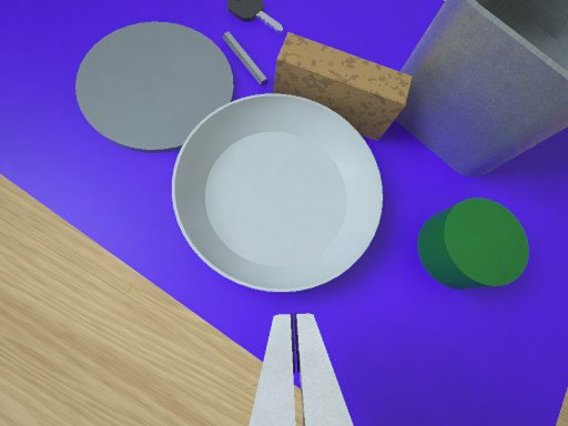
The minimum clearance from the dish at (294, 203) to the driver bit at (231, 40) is 27mm.
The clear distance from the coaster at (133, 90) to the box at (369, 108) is 24mm.
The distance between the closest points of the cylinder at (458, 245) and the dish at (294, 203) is 31mm.
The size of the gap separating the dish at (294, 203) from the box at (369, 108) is 4mm.
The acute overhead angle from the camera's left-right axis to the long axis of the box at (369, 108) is 18°.
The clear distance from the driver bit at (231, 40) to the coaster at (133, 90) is 7mm.
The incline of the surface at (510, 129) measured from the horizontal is 90°.
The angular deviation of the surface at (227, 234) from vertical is 90°.
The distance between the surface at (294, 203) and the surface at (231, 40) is 114mm.
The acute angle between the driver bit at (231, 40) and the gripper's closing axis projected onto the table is 56°.
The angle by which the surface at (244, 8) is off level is 0°.
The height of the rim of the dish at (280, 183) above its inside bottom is 16mm.
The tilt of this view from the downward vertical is 18°.
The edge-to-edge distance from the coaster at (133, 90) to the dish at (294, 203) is 11mm.
